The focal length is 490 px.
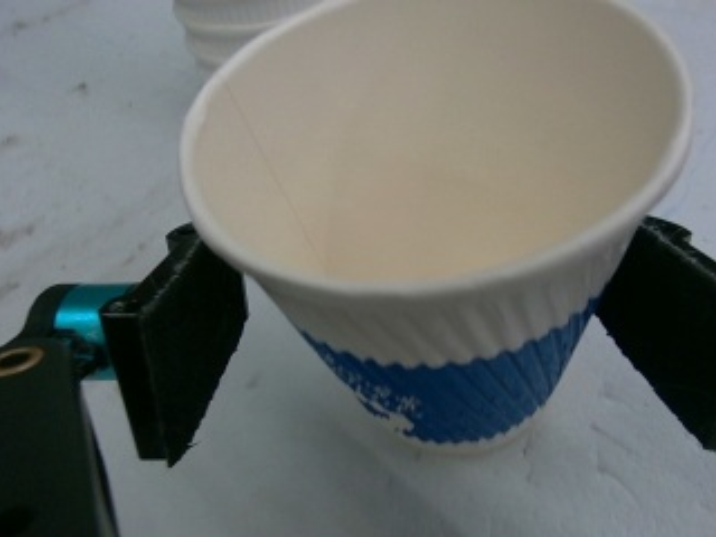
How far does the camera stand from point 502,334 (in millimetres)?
61

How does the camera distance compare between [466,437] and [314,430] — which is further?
[314,430]

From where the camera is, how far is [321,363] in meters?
0.152

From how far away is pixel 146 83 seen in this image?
27.6 centimetres

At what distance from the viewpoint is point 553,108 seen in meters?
0.090

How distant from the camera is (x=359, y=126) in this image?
0.334ft

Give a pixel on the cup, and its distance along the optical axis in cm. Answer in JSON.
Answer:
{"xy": [446, 368], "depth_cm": 6.7}

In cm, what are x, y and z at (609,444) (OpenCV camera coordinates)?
(6.7, 4.7, 12.6)

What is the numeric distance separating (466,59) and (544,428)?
0.097m

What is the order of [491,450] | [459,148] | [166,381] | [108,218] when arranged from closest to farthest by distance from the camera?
[166,381] < [459,148] < [491,450] < [108,218]

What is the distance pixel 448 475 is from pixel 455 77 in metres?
0.098

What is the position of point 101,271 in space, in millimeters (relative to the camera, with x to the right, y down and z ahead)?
(-97, 1, 189)

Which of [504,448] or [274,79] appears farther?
[504,448]

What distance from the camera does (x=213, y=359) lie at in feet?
0.306

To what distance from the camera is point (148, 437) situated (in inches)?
3.07

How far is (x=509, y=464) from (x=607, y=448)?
27 mm

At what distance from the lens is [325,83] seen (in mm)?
96

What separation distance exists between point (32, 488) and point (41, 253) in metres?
0.181
